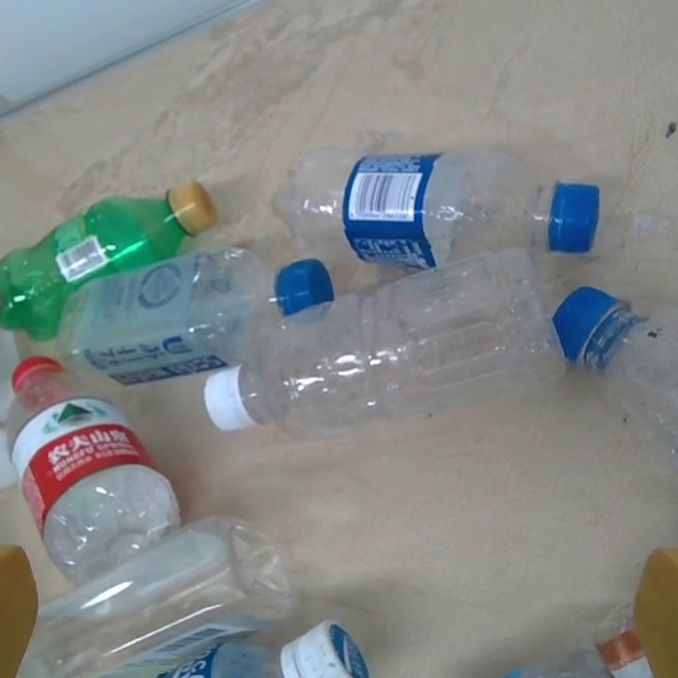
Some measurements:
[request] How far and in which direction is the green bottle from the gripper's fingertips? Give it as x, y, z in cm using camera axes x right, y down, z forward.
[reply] [-12.6, -11.1, 26.9]
